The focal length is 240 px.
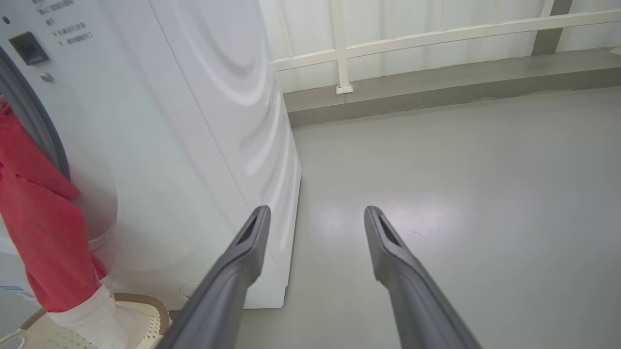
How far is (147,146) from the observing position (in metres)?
0.210

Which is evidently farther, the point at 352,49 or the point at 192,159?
the point at 352,49

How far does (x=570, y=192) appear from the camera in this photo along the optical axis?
20.15 inches

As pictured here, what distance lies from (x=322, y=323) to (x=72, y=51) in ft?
1.527

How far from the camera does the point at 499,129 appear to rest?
743 millimetres

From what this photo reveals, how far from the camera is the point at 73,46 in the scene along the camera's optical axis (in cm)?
15.8

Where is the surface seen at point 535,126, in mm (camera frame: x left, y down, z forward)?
(-720, -212, 716)

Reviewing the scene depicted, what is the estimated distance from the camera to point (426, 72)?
3.456 feet

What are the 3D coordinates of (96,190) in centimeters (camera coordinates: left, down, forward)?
(24.4, -0.4, 27.2)

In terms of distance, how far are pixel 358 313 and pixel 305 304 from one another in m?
0.100

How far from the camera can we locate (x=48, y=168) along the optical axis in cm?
23.8

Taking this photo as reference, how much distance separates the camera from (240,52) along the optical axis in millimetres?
357

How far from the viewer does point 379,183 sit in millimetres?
671

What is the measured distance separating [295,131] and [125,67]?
2.897 ft

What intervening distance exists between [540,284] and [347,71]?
37.55 inches

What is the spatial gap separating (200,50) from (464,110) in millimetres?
950

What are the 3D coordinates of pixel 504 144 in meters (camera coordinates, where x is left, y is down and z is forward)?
(-0.586, -0.148, 0.685)

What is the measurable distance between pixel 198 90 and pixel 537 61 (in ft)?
4.396

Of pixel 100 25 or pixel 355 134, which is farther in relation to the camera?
pixel 355 134

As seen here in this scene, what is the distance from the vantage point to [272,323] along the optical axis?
439 millimetres

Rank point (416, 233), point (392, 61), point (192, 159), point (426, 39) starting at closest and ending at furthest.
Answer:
1. point (192, 159)
2. point (416, 233)
3. point (426, 39)
4. point (392, 61)

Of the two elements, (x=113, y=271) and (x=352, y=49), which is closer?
(x=113, y=271)

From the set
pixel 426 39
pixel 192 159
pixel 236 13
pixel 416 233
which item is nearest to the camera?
pixel 192 159
